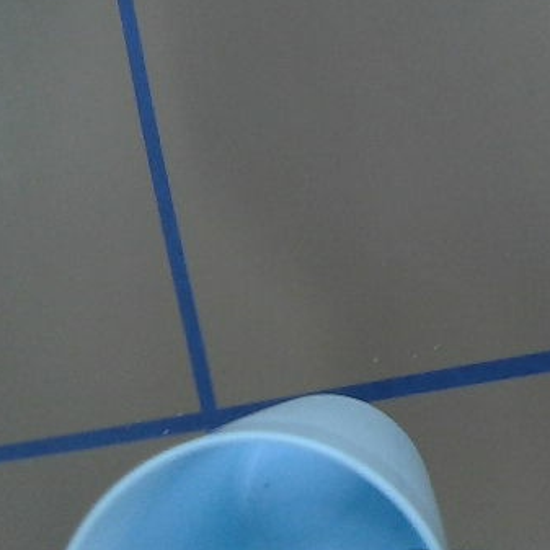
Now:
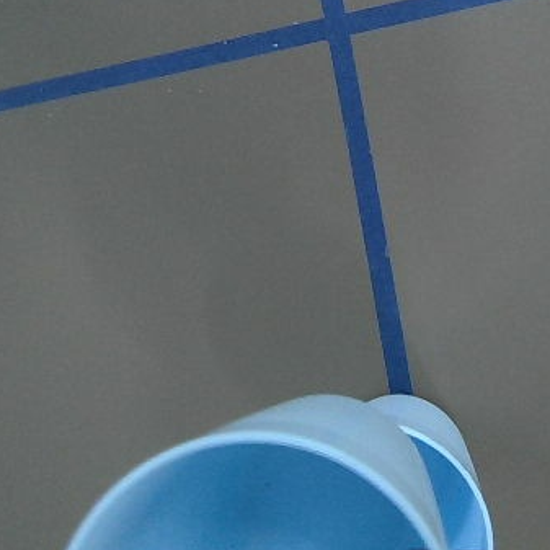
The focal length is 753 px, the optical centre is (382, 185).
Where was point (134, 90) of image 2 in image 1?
[54, 462]
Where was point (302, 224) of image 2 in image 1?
out of view
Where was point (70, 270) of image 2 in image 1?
out of view
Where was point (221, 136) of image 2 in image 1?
hidden
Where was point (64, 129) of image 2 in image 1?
[5, 489]
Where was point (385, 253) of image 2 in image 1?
out of view
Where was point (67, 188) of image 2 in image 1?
[9, 537]
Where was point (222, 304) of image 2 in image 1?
out of view
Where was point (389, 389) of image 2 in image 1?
out of view
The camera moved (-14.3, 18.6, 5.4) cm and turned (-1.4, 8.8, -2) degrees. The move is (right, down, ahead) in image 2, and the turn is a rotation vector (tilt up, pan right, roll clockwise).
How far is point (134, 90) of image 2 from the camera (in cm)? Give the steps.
Match in image 1: (54, 462)
Lens distortion: small
Corrected for the turn = (54, 462) rotated by (1.4, -8.8, 2) degrees = (-101, 449)
Disparity in y = 449 - 90 = 359 px
Pixels from centre = 449 - 185 = 264 px
Depth = (focal length × move down - pixels from centre × move ahead) / disparity = (753 × 18.6 - 264 × 5.4) / 359 = (14005.8 - 1425.6) / 359 = 12580.2 / 359 = 35.0 cm
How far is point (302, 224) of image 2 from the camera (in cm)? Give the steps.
Match in image 1: out of view, so can't triangulate
Depth by eye ≈ 33.6 cm
